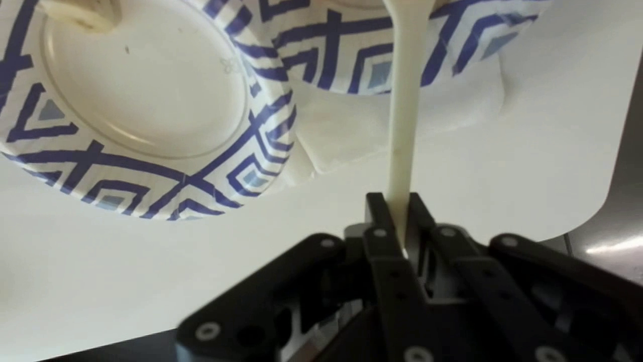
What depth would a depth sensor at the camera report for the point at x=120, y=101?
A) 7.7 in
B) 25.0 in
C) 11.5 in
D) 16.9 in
A
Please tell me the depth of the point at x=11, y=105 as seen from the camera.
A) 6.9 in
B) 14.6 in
A
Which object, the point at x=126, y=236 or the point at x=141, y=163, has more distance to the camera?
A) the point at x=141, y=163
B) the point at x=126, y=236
B
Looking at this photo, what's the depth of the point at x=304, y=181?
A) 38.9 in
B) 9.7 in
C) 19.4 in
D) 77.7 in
B
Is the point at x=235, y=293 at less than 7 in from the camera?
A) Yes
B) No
A
